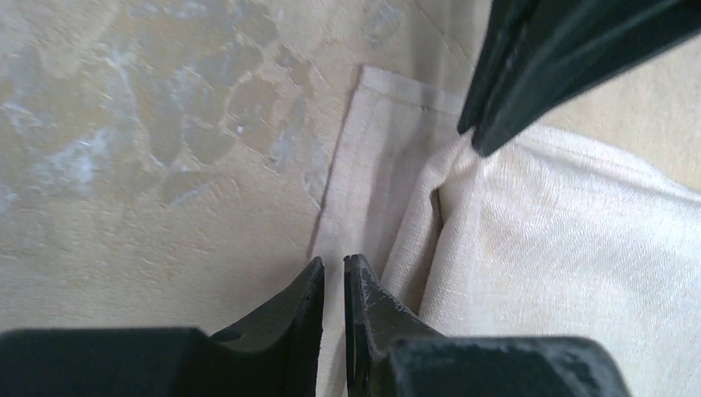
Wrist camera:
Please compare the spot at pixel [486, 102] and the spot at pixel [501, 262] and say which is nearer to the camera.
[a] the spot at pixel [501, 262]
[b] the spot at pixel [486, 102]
[b]
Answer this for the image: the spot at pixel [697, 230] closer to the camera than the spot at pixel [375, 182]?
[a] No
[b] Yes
[a]
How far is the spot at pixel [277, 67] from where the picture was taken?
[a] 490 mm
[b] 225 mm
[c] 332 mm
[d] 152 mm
[d]
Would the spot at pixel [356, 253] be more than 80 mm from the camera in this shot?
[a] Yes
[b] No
[a]
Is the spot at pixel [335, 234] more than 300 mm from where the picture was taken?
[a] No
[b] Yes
[a]
